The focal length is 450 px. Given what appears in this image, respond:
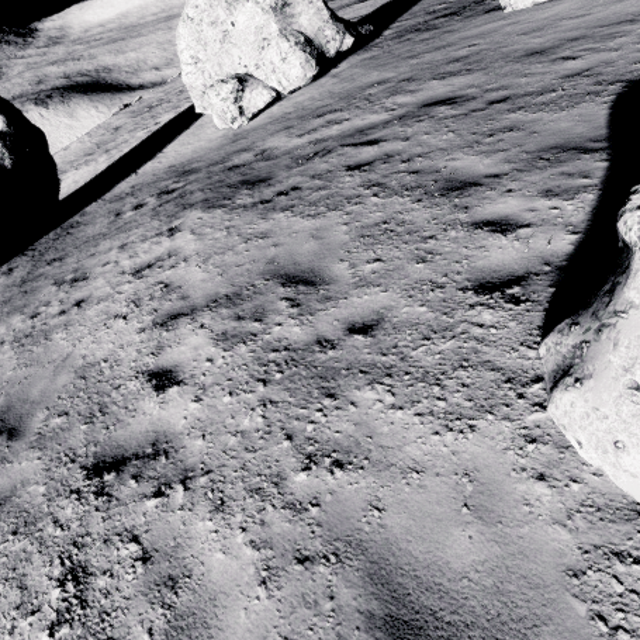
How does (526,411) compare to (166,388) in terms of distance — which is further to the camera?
(166,388)

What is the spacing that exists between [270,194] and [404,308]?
14.4ft

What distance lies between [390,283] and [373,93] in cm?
847

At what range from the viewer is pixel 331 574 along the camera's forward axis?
2.97m

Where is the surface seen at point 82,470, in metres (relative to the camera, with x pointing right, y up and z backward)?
(-2.33, -1.46, -4.50)

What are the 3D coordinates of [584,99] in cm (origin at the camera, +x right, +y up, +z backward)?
(406, 341, -675)

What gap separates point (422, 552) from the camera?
114 inches

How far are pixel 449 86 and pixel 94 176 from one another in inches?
810

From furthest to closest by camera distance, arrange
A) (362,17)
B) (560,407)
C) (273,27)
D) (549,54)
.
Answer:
(362,17), (273,27), (549,54), (560,407)

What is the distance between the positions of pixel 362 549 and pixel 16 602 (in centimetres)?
279

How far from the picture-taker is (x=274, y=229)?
678 cm

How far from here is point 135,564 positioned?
3.47m

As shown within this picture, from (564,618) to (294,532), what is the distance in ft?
5.29

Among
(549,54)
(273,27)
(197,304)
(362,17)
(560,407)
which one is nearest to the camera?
(560,407)

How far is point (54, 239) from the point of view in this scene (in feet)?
47.0

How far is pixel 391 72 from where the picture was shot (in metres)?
12.3

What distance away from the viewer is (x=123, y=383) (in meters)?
5.40

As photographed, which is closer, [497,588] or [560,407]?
[497,588]

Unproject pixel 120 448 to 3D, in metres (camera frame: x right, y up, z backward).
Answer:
(-1.98, -1.25, -4.53)

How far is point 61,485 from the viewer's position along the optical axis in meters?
4.44

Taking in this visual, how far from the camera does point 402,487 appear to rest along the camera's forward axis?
322 cm

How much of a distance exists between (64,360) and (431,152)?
646 cm

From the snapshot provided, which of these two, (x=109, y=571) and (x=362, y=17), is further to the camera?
(x=362, y=17)
